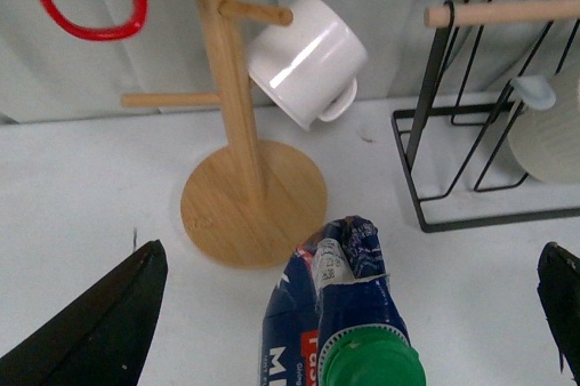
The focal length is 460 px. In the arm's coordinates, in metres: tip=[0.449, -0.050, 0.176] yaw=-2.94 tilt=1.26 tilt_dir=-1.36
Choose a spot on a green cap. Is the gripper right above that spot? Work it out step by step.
Green cap: at (371, 383)
Spot straight below the gripper: (330, 326)
Offset right in the picture ≈ 0.011 m
Offset up in the picture ≈ -0.016 m
Picture right, in the arm's axes = (cos(yaw), sin(yaw)) = (cos(-2.94), sin(-2.94)) = (-0.980, -0.200)
Picture up, in the arm's axes = (-sin(yaw), cos(yaw)) = (0.200, -0.980)
Move = offset right × picture right + offset up × picture up = 0.011 × (-0.980, -0.200) + (-0.016) × (0.200, -0.980) = (-0.014, 0.013) m
New position = tip + move = (0.449, -0.050) + (-0.014, 0.013) = (0.435, -0.037) m
Length of the move = √((-0.014)² + 0.013²) = 0.019 m
Lined up (within 0.02 m)? 0.019 < 0.02, so yes
